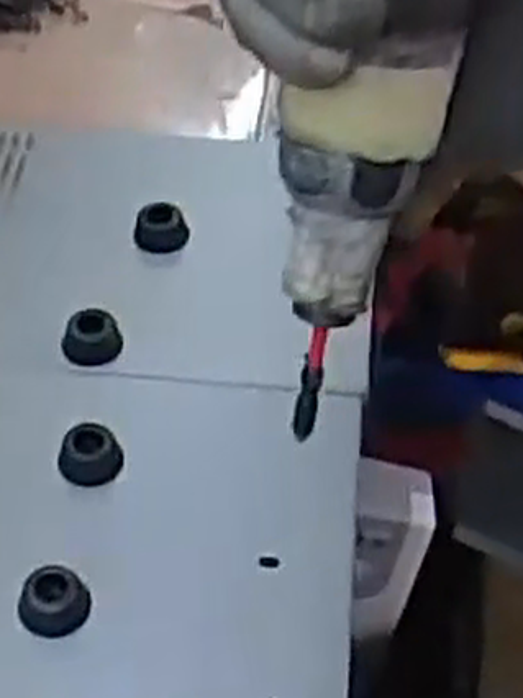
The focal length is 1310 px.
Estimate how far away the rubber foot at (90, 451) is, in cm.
50.3
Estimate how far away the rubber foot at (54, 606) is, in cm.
46.2
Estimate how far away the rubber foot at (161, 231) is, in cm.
59.1
